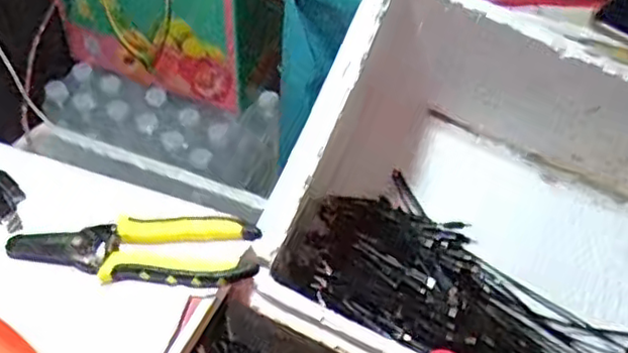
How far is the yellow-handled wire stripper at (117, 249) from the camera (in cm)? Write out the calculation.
Edge pixels: (6, 252), (254, 252)
True size ≈ 17.3 cm
Size in pixels = 254 - 6 = 248 px
Focal length ≈ 680 px
Distance from the camera = focal length × true size / size in pixels = 680 × 17.3 / 248 = 47.4 cm
